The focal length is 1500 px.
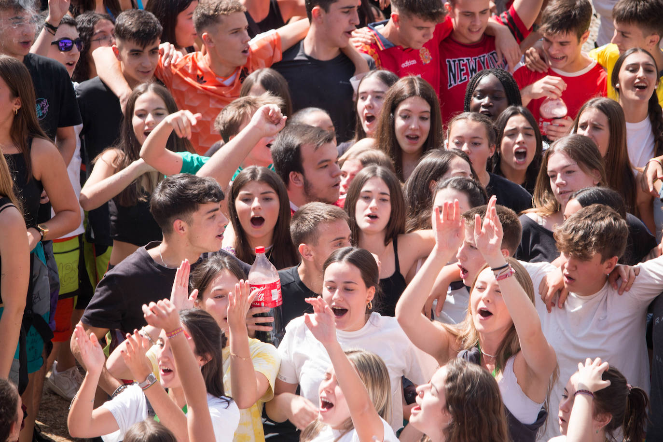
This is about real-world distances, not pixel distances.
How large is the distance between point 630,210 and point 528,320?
3811mm

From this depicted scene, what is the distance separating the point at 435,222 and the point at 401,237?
1839mm

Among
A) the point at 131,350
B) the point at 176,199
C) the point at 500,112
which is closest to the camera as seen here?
the point at 131,350

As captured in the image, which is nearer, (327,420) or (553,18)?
(327,420)

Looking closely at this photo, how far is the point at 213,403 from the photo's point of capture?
6.05 m

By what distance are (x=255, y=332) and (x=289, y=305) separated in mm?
279

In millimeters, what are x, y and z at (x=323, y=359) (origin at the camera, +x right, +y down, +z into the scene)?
(-38, 623, 6758)

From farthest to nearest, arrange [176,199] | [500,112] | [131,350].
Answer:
[500,112] > [176,199] > [131,350]

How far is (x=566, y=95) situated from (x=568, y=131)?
795 mm

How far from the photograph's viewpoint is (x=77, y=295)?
10.3 metres

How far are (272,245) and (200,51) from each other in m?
3.62

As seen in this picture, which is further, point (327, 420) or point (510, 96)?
point (510, 96)

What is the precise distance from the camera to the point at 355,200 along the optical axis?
8383mm

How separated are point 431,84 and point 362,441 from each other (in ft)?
22.8

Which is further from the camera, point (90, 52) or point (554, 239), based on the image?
point (90, 52)

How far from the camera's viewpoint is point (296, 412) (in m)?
6.54

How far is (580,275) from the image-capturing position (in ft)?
23.2

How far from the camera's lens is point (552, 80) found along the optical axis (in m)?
11.2

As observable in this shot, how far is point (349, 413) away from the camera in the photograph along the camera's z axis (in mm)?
5766

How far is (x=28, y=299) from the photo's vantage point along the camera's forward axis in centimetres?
750

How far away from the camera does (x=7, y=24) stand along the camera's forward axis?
9266 millimetres

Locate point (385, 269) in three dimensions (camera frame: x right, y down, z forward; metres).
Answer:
(0.29, 0.26, 8.05)

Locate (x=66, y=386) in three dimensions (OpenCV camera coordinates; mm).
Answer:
(-1743, 1092, 9883)
